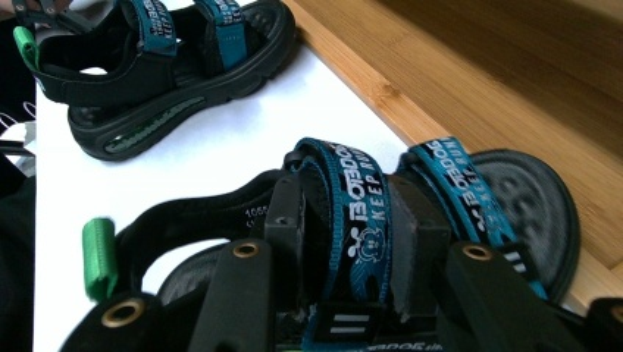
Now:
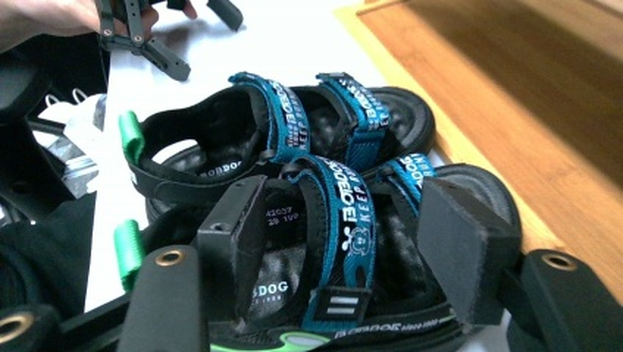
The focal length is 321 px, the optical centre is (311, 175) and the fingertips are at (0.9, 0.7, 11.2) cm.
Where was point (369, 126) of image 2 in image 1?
[224, 18]
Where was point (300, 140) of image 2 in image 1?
[165, 30]
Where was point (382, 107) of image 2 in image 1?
[234, 3]
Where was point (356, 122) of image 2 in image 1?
[214, 17]
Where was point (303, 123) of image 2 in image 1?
[166, 19]
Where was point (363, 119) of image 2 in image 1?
[218, 13]
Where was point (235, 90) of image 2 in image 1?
[116, 10]
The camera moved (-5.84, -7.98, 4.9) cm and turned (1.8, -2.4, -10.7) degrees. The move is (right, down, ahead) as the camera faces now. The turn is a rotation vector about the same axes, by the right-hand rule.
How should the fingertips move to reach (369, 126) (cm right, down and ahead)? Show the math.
Same point in image 1: (224, 18)
Lens distortion: small
Corrected for the turn = (224, 18) rotated by (-1.8, 2.4, 10.7) degrees = (268, 20)
Shift in y = 20 - 126 = -106 px
Pixels from centre = 20 - 175 = -155 px
Depth = (focal length · move down - pixels from centre · move ahead) / shift = (321 · (-7.98) - (-155) · 4.9) / (-106) = (-2561.58 - (-759.5)) / (-106) = -1802.08 / (-106) = 17.0 cm
Right of the camera = (x - centre x) · depth / focal length = (369 - 311) · 17.0 / 321 = 3.1 cm
Down from the camera = (y - centre y) · depth / focal length = (126 - 175) · 17.0 / 321 = -2.6 cm
From the fingertips = (right, down, depth) - fingertips = (3.1, -2.6, 17.0) - (0.9, 0.7, 11.2) = (2.2, -3.3, 5.8) cm
Between the fingers? no
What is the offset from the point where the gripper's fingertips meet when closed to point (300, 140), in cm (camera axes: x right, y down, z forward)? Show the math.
Same point in image 1: (165, 30)
Lens distortion: small
Corrected for the turn = (165, 30) rotated by (-1.8, 2.4, 10.7) degrees = (210, 22)
Shift in y = 22 - 140 = -118 px
Pixels from centre = 22 - 175 = -153 px
Depth = (focal length · move down - pixels from centre · move ahead) / shift = (321 · (-7.98) - (-153) · 4.9) / (-118) = (-2561.58 - (-749.7)) / (-118) = -1811.88 / (-118) = 15.4 cm
Right of the camera = (x - centre x) · depth / focal length = (300 - 311) · 15.4 / 321 = -0.5 cm
Down from the camera = (y - centre y) · depth / focal length = (140 - 175) · 15.4 / 321 = -1.7 cm
From the fingertips = (right, down, depth) - fingertips = (-0.5, -1.7, 15.4) - (0.9, 0.7, 11.2) = (-1.4, -2.4, 4.2) cm
Between the fingers? no
